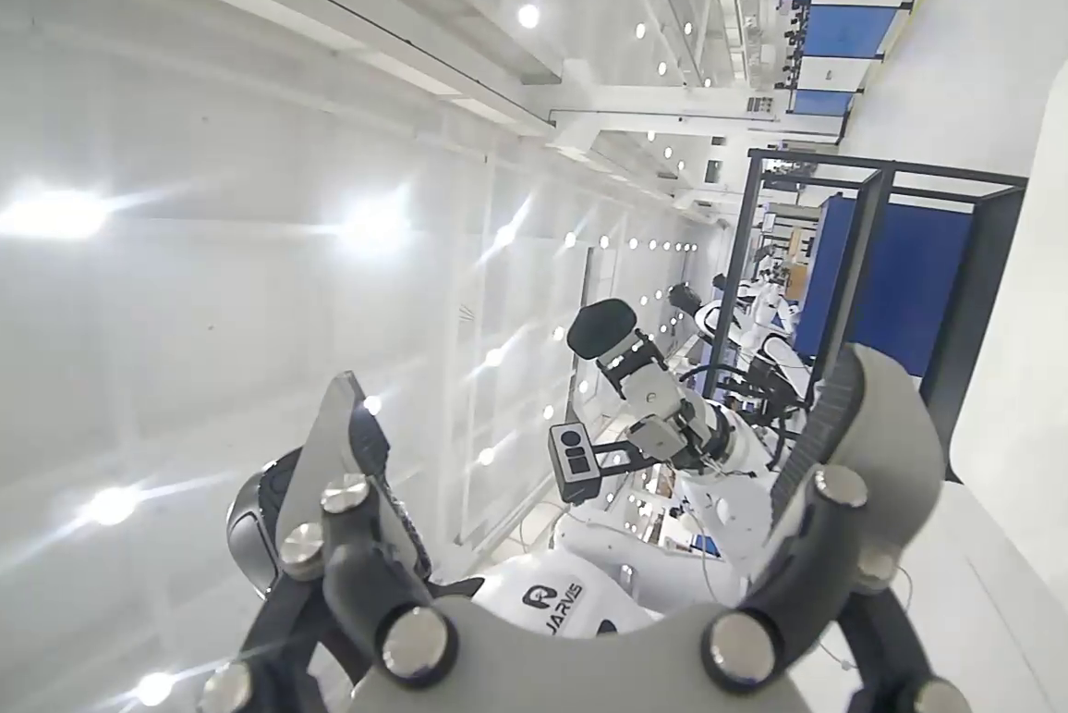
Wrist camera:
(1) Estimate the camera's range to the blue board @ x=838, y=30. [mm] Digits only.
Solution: 4127
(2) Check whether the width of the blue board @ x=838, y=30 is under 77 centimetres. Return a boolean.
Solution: true
